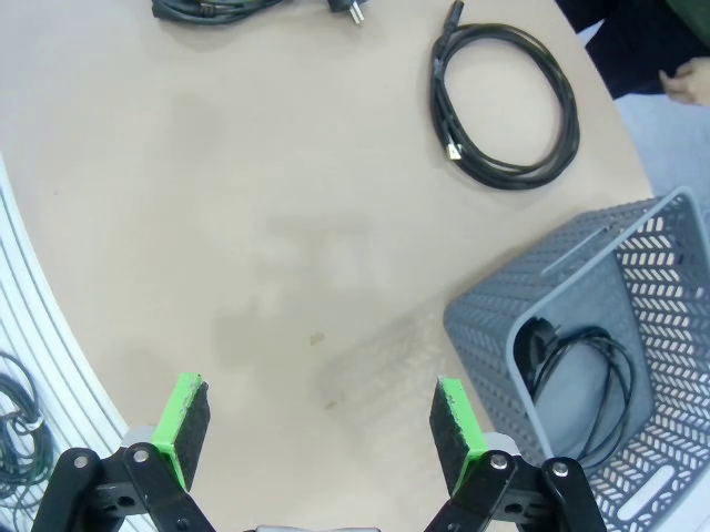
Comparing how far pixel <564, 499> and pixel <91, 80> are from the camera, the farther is pixel <91, 80>.
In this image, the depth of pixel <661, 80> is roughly 19.2 in.
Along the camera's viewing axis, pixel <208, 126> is 11.8 in out.
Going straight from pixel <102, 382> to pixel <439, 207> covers 13.0 in.
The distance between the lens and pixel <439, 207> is 13.1 in.
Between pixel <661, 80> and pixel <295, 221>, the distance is 26.4 in.
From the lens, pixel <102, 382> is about 11.6 in away.
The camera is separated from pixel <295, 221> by 12.4 in.
